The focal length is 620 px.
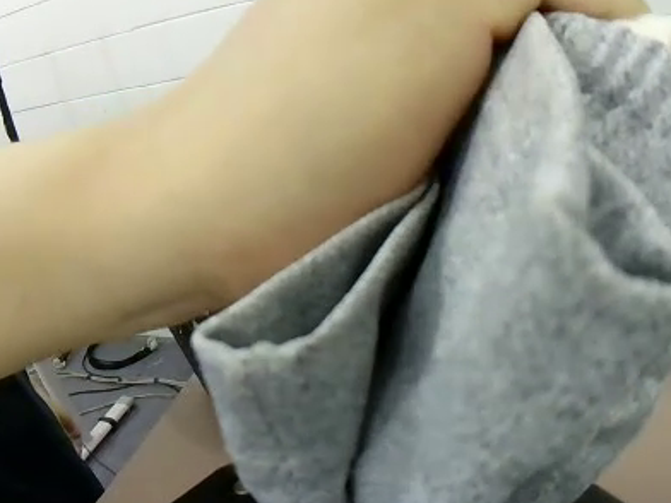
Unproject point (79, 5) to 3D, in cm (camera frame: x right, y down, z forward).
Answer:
(-86.4, -82.6, 185.6)

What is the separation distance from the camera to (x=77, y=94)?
2027 mm

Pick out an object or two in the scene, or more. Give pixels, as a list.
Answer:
- grey fabric (521, 370)

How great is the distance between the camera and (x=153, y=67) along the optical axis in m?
1.89

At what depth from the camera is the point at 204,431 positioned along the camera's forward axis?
0.62 m

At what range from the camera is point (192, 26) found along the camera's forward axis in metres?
1.79

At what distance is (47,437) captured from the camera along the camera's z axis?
0.57 m

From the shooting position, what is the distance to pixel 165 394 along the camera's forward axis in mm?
2050

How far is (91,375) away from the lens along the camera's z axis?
7.199 ft

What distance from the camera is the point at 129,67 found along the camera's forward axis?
75.38 inches
